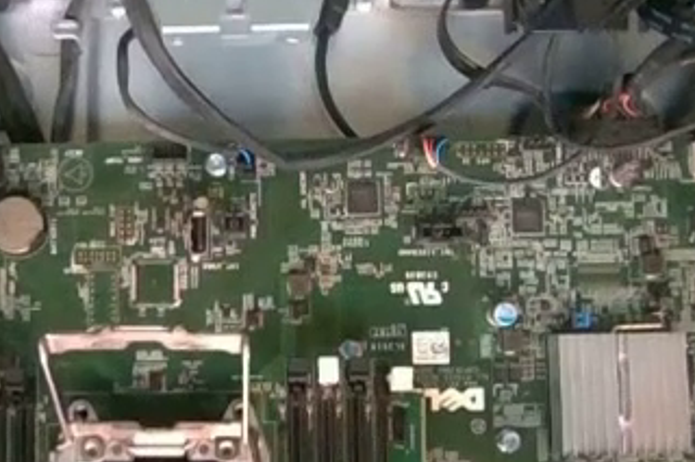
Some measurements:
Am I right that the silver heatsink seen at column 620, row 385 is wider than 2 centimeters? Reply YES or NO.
YES.
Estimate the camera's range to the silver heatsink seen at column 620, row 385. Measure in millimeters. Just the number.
291
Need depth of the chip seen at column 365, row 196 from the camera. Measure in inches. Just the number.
12.0
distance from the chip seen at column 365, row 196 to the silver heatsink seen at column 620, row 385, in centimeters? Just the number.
10.7
